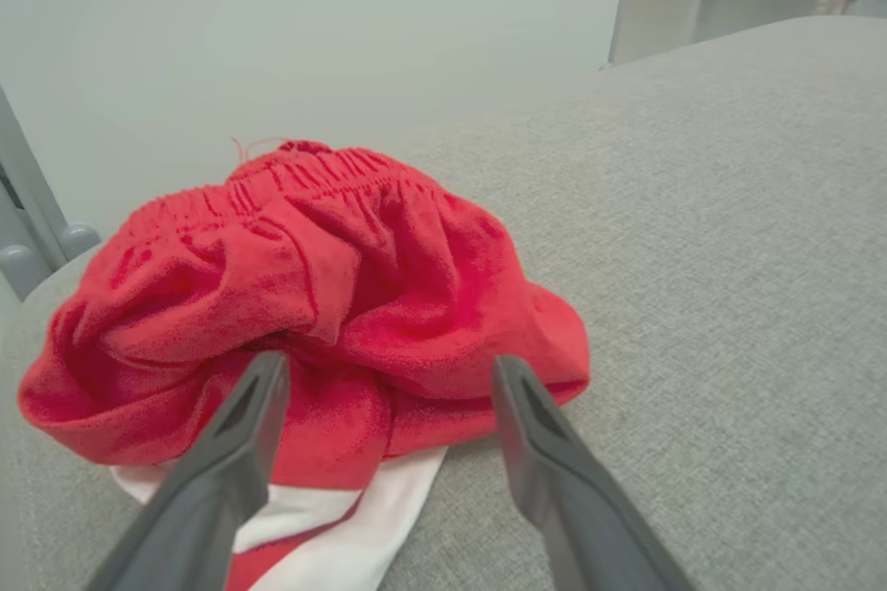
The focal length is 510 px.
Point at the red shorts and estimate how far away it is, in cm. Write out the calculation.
Location: (328, 265)
Opposite edges: (114, 236), (414, 524)
Span in pixels = sqrt((414 - 114)^2 + (524 - 236)^2) = 416 px
Physical span ≈ 12.2 cm
Depth = focal length * physical span / span in pixels = 510 * 12.2 / 416 = 15.0 cm
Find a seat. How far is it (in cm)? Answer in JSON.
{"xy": [746, 265], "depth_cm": 22.7}
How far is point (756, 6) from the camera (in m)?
2.470
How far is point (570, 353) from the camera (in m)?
0.166
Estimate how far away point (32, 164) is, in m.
0.557
